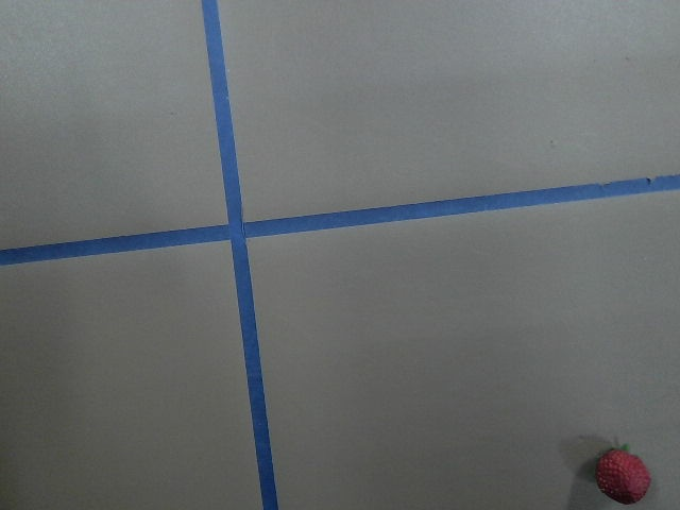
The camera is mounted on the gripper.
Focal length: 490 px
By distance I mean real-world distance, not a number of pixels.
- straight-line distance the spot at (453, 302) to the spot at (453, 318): 0.01 metres
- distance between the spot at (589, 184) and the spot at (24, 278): 0.37 metres
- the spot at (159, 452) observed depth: 0.32 metres
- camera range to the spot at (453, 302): 0.32 metres
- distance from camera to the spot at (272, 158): 0.31 metres
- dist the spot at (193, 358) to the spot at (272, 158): 0.14 metres
